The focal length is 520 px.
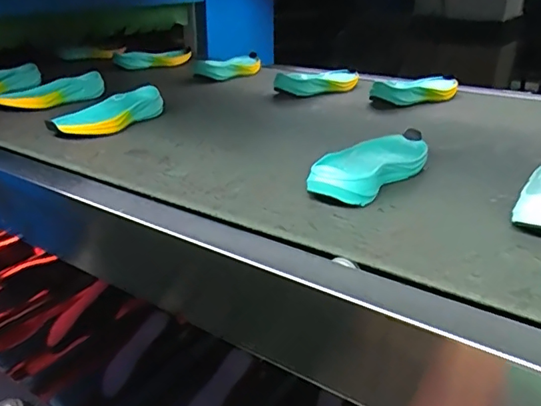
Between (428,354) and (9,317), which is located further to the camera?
(9,317)

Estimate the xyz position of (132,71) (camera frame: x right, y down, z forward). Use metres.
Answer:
(-0.336, -0.319, 1.264)

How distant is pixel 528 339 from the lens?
0.35m

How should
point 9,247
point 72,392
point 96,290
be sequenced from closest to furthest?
point 72,392 → point 96,290 → point 9,247

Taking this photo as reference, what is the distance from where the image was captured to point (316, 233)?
1.617 ft

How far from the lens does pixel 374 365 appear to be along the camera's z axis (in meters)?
0.77

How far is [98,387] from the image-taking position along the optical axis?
0.93 m

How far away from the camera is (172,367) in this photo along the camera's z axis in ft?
3.23

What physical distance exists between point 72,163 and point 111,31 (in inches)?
28.36

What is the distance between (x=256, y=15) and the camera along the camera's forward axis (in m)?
1.53

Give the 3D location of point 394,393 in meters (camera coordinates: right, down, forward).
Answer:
(0.185, 0.283, 0.776)

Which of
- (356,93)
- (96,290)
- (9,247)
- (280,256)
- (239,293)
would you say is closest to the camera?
(280,256)

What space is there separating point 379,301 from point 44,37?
1.01 metres

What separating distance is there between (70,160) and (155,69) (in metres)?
0.69

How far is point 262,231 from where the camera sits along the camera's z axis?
0.49 m

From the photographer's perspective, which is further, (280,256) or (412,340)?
(412,340)

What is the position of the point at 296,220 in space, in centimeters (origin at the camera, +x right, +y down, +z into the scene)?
(2.6, 1.7, 51.2)

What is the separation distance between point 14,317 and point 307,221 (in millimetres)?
958

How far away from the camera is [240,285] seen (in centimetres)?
70.7

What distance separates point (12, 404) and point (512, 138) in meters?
0.70

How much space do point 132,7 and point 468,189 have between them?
0.93 m

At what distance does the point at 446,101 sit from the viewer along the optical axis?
953 mm

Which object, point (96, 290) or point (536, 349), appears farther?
point (96, 290)
